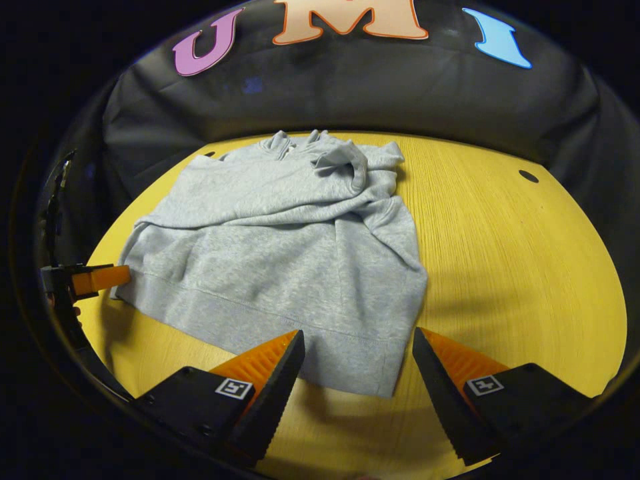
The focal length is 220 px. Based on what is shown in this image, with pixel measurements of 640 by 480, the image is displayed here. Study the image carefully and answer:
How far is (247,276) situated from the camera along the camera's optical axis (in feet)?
0.689

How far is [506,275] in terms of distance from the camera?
166 mm

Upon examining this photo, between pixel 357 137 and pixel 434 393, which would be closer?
pixel 434 393

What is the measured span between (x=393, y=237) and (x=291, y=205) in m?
0.122

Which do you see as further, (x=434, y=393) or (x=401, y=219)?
(x=401, y=219)

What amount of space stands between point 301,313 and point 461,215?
241 millimetres

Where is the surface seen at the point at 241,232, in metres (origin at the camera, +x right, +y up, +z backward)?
(-0.099, 0.011, -0.253)

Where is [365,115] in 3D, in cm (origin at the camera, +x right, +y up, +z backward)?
(9.8, 36.3, -45.6)

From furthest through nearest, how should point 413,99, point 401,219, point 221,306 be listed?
point 413,99
point 401,219
point 221,306

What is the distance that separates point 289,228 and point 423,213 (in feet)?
0.565

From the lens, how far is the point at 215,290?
20.1 centimetres

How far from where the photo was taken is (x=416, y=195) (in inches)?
11.17

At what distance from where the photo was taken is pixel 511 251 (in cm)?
18.5

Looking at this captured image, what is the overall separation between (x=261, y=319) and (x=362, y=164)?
0.666 ft

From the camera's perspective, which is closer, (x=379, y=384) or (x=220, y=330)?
(x=379, y=384)

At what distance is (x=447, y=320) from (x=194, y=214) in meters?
0.348

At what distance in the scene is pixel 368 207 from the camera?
22.7 centimetres

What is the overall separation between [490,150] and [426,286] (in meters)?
0.528

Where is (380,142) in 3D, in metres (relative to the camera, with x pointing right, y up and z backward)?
(0.132, 0.263, -0.443)

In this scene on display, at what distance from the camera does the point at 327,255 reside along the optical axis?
22.1 centimetres

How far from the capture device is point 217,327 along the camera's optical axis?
176 mm

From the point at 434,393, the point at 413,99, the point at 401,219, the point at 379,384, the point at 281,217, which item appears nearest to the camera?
the point at 434,393

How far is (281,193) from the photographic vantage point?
25.8 centimetres
